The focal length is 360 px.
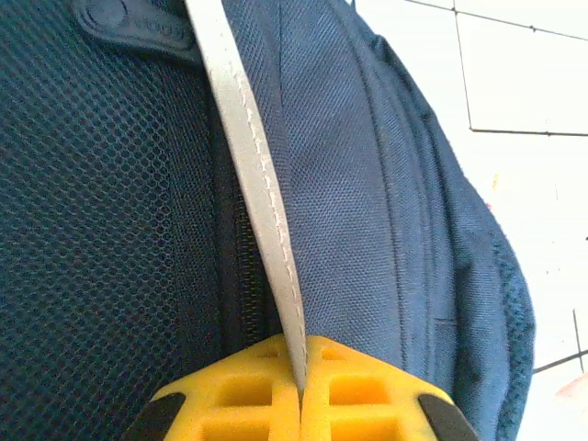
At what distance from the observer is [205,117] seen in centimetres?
10.2

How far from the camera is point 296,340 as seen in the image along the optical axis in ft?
0.228

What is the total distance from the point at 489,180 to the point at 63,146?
28.7cm

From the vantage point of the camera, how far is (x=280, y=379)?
0.069 metres

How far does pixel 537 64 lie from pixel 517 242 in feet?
0.572

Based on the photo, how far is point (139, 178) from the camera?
94 mm

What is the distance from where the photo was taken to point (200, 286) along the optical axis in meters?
0.098

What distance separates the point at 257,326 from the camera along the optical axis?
9.6 centimetres

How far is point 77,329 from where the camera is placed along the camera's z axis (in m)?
0.085

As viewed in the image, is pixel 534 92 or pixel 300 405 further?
pixel 534 92

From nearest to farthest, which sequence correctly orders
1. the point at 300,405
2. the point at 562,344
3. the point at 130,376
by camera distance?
the point at 300,405 → the point at 130,376 → the point at 562,344

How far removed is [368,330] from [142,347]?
0.065 m

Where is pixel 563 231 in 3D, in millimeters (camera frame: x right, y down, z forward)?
(243, 8, 322)

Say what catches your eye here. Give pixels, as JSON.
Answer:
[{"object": "bag", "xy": [386, 203]}]

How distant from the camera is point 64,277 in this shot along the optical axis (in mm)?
85

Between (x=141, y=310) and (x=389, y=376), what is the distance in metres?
0.061

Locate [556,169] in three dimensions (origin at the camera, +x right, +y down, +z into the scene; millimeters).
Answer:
(244, -49, 332)
